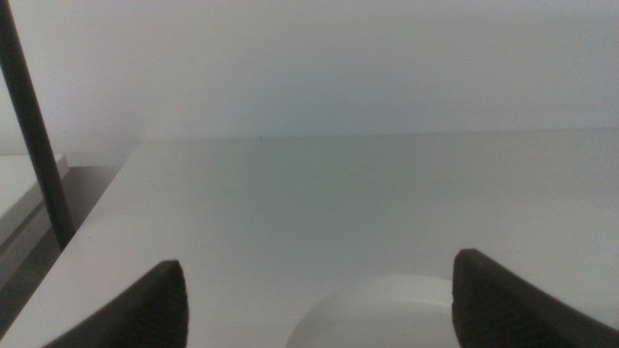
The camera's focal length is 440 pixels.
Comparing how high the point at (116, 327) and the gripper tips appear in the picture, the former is lower.
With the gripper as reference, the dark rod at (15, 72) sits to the left.
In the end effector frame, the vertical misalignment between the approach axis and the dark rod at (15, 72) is 1.7 cm up.
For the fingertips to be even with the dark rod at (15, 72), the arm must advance 29.7 cm.
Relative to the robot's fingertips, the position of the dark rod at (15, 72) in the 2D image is higher.
